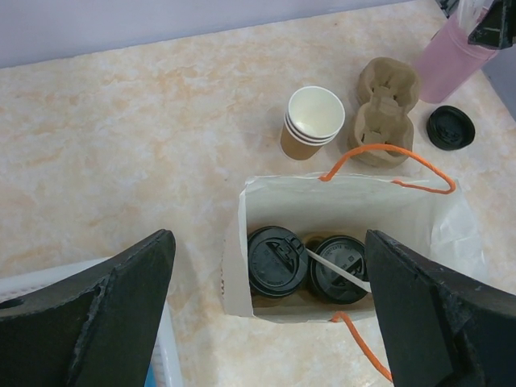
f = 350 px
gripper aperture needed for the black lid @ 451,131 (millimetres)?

91

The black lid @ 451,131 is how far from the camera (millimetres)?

691

